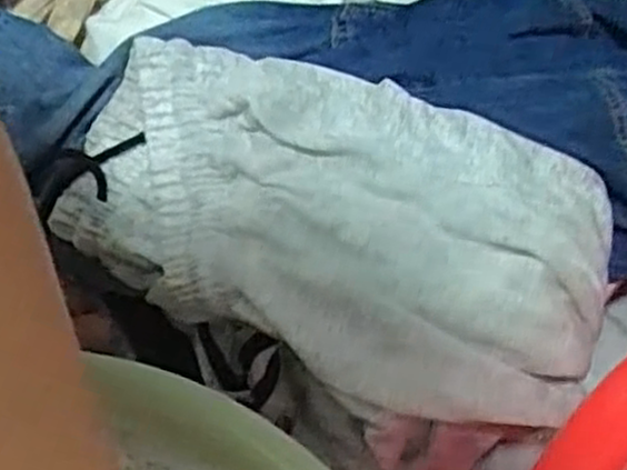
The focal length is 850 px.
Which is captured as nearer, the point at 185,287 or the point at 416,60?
the point at 185,287

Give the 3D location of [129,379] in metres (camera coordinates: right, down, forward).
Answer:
(-0.080, 0.063, 0.373)

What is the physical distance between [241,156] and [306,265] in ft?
0.23

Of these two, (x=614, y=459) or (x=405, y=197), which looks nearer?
(x=614, y=459)

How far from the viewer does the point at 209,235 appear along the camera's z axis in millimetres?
422

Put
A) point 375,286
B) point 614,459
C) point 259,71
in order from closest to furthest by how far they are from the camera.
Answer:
point 614,459, point 375,286, point 259,71

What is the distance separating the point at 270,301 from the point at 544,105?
186 millimetres

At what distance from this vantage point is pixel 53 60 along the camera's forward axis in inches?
19.58

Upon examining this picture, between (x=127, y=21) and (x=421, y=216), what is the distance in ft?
0.68

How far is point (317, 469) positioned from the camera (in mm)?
360

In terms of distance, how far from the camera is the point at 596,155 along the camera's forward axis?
1.464ft

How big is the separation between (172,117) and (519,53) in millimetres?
198

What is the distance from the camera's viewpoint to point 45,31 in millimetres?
502

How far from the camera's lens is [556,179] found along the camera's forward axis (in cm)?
44.1

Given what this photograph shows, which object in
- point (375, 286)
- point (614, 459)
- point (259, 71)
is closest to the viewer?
point (614, 459)

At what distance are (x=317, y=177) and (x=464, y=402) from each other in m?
0.13

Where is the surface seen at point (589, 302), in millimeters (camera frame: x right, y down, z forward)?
(138, 34, 418)

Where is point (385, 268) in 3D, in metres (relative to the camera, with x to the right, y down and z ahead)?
(0.034, 0.016, 0.405)

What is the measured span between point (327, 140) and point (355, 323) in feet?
0.32

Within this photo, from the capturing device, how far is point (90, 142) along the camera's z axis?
0.47 metres

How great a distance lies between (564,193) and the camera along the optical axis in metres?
0.44

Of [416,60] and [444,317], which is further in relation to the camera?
[416,60]

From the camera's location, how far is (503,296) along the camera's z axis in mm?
405
